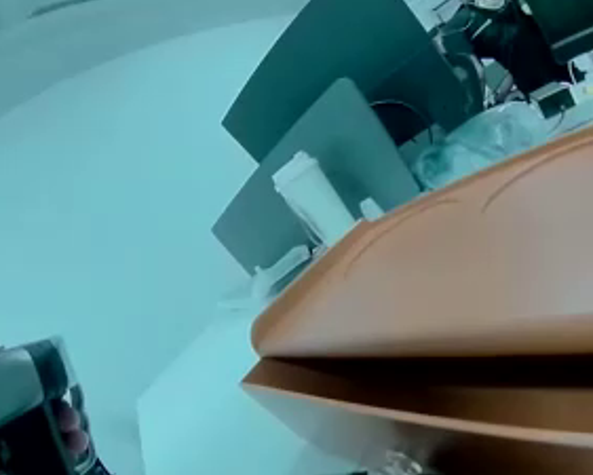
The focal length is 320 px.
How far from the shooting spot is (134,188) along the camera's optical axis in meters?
1.985

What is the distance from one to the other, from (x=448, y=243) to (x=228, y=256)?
6.707 feet

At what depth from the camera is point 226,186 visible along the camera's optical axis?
2265 mm

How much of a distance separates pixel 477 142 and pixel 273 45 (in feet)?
1.851

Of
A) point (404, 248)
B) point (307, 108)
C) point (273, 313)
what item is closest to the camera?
point (404, 248)

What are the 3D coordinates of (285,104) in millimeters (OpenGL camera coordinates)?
(-37, 346, -854)

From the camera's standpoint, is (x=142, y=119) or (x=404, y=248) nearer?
(x=404, y=248)

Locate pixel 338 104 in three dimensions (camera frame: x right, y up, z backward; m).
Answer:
(0.064, 0.233, -0.559)

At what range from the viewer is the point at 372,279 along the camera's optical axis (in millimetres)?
157

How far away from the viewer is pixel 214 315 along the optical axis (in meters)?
1.923

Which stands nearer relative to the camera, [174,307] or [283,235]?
[283,235]

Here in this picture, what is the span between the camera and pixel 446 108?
621 millimetres

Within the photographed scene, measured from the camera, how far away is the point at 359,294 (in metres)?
0.151

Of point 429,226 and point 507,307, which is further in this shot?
point 429,226

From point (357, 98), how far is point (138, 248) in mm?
1711

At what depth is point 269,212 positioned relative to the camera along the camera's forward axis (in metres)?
0.892

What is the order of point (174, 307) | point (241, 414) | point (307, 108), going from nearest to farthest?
point (241, 414), point (307, 108), point (174, 307)

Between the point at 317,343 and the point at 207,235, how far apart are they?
6.688ft

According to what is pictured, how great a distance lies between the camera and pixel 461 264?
0.103m

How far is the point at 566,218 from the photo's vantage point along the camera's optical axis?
0.089 metres

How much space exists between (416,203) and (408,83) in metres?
0.538

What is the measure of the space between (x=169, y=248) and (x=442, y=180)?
5.794 ft

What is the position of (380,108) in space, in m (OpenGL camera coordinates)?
(0.175, 0.296, -0.704)
